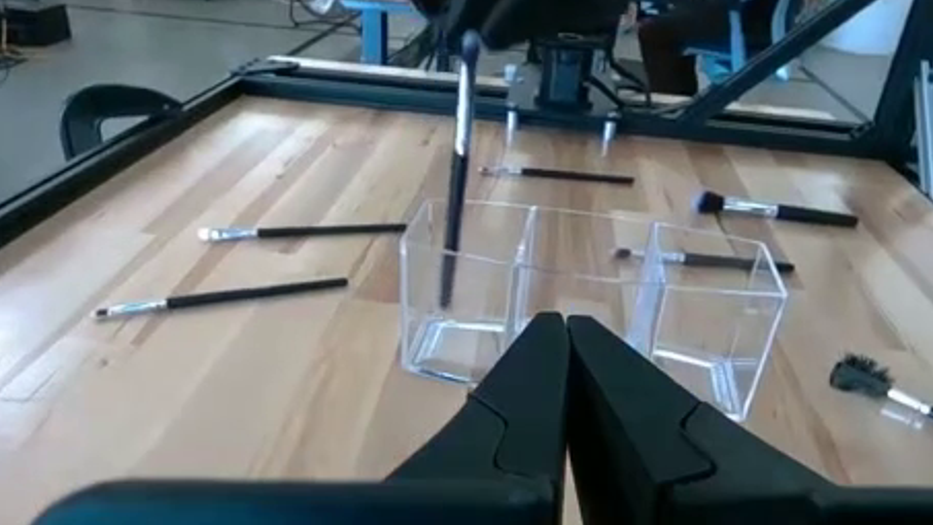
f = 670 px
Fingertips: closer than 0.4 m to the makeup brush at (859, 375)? yes
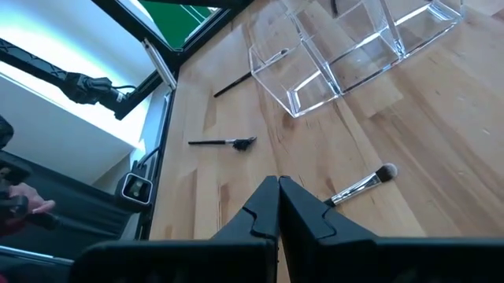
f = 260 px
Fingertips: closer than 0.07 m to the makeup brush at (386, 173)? no
